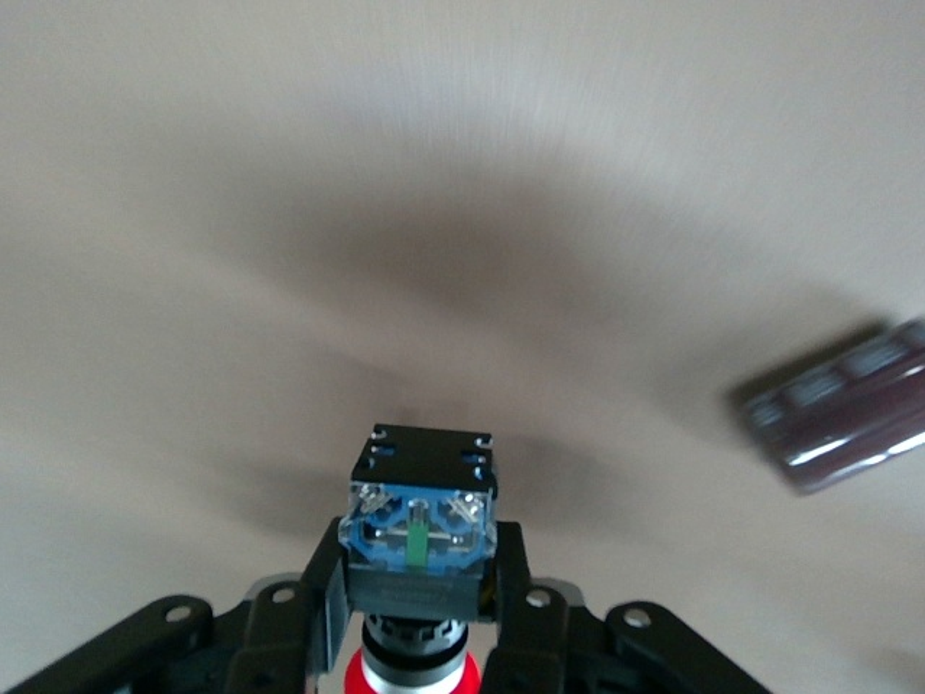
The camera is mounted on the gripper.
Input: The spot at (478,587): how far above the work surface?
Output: 46mm
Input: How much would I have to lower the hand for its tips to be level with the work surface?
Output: 23mm
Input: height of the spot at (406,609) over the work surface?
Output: 46mm
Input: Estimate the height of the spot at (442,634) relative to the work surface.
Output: 42mm
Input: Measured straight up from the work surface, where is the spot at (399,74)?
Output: 0mm
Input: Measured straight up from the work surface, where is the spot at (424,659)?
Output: 44mm
